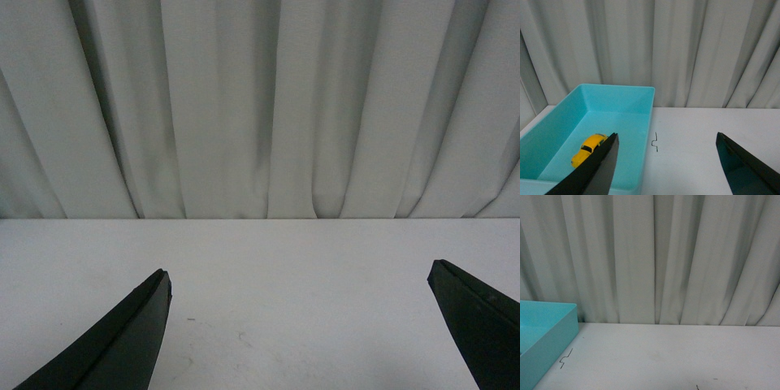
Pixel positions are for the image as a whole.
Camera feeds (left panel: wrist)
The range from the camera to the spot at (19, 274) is 18.3 in.
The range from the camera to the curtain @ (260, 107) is 17.7 in.
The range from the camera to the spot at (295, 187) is 20.4 in.
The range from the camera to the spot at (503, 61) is 15.6 in.
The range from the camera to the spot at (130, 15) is 15.2 in.
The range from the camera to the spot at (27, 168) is 20.2 in.
